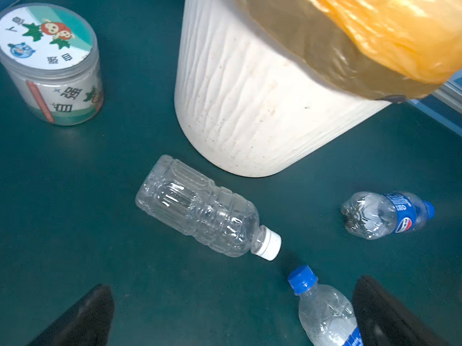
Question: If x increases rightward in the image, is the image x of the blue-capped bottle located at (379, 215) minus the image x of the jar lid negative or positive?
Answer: positive

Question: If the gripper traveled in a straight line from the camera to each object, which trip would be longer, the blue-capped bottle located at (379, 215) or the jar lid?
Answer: the blue-capped bottle

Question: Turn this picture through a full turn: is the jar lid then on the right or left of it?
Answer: left

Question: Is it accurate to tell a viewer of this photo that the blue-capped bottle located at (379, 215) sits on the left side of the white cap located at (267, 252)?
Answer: no

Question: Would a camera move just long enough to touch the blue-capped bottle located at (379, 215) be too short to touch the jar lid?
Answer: no

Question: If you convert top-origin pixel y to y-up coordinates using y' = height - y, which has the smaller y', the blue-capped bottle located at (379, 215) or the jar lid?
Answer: the blue-capped bottle

